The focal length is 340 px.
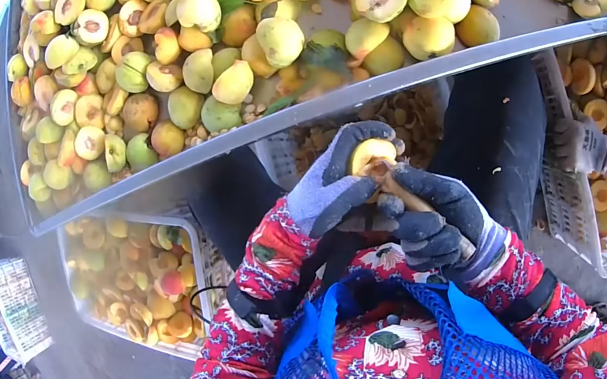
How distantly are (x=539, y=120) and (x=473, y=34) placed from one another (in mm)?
165

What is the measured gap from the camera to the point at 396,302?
1.218 feet

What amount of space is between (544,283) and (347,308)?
0.739 ft

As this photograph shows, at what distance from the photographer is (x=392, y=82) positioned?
346mm

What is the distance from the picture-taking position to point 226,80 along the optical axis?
1.244 ft

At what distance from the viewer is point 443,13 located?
0.307m

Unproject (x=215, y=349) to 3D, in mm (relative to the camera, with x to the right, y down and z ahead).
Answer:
(-102, 181, 340)

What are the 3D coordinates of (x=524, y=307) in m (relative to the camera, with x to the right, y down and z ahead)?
(0.224, 0.124, 0.275)

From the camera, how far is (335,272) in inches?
18.31

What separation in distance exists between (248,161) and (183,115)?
0.154m

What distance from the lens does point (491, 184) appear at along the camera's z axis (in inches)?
15.37

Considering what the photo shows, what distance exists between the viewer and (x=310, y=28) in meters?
0.404

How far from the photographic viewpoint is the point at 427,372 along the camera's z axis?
233 mm

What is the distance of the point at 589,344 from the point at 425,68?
35.3cm

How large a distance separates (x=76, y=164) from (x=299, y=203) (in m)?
0.425

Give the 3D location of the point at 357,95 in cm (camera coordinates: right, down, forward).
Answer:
(5.9, -10.3, 35.5)

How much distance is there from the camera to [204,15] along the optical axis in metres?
0.374

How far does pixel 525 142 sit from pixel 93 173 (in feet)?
2.145
